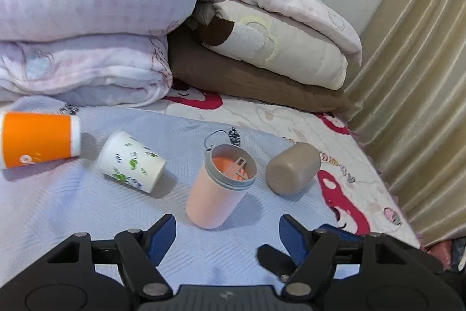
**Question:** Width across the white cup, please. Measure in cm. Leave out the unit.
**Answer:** 5.7

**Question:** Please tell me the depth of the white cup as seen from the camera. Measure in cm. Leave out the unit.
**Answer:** 29.1

